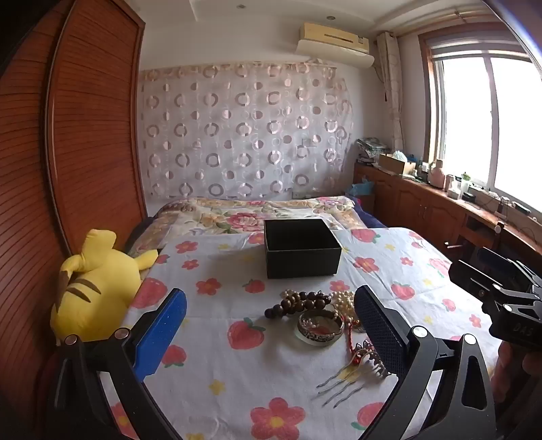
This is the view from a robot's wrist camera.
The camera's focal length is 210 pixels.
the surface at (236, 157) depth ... 2.0 m
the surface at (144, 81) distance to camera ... 1.5 m
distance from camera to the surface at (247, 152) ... 2.0 m
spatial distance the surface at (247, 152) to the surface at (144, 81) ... 1.4 m
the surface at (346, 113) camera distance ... 1.9 m
